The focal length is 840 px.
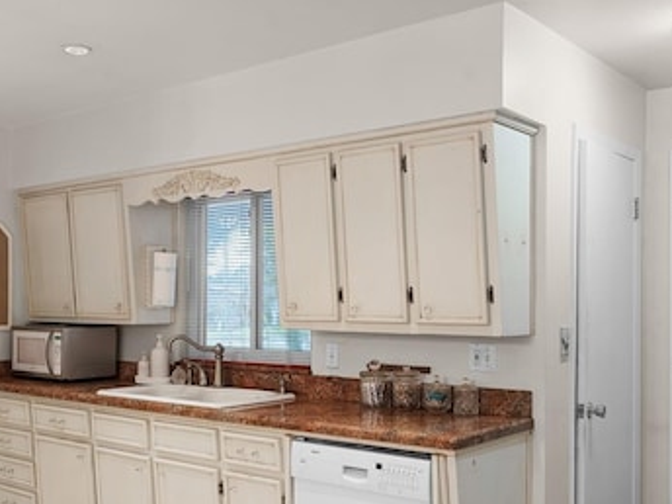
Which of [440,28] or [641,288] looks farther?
[641,288]

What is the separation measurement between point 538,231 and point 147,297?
2.12m

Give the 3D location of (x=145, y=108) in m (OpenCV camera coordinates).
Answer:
(-0.97, -0.73, 4.25)

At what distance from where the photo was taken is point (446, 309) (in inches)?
127

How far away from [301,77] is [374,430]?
1.55 m

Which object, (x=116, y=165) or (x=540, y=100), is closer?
(x=540, y=100)

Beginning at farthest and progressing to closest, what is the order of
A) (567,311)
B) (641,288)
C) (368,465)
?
(641,288)
(567,311)
(368,465)

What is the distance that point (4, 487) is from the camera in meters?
4.48

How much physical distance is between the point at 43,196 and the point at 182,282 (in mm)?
982

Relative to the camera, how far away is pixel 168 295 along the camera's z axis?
4.45 m

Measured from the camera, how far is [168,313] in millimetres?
4561

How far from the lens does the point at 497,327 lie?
311cm

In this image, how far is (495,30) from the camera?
3.10 meters

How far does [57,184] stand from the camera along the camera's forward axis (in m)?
4.67

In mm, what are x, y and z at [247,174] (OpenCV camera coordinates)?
(-405, -347, 3817)

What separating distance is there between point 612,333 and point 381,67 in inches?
62.9

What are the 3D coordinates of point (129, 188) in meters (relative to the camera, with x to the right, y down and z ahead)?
(-1.08, -0.33, 4.35)

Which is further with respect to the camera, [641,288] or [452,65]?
[641,288]

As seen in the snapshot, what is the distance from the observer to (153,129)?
421 centimetres

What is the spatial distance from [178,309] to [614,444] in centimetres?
231

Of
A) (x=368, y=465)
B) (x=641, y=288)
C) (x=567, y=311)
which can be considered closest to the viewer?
(x=368, y=465)

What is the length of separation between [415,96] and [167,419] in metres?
1.71

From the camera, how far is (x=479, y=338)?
11.2 feet
